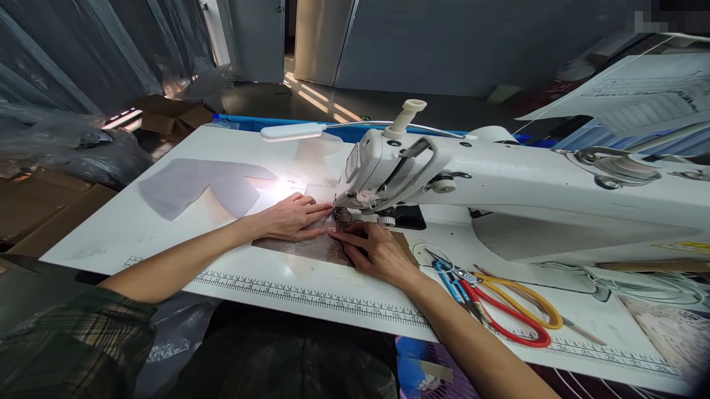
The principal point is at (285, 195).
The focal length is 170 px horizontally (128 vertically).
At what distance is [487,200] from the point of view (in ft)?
0.539

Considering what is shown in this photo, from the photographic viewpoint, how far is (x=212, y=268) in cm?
27.5

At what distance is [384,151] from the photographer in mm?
155

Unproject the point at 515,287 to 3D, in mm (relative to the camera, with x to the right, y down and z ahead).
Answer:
(351, 186, 265)

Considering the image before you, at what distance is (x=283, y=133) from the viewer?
8.80 inches

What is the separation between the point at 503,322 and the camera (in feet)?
0.796

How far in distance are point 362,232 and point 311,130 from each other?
0.239 meters

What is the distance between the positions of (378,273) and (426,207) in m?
0.253

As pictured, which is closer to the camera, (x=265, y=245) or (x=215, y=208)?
(x=265, y=245)

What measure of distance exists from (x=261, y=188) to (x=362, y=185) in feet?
0.806

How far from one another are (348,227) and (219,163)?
355 millimetres

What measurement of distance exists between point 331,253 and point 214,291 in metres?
0.195

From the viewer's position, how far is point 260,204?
361 mm

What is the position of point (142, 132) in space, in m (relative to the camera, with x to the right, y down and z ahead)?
(-1.440, -0.843, 1.738)

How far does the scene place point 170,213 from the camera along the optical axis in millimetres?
341

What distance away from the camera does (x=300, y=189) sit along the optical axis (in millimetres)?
391

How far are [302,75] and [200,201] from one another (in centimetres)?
432.6

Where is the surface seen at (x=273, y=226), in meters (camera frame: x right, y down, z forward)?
(-0.021, 0.066, 0.280)

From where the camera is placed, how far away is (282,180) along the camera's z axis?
0.409 meters
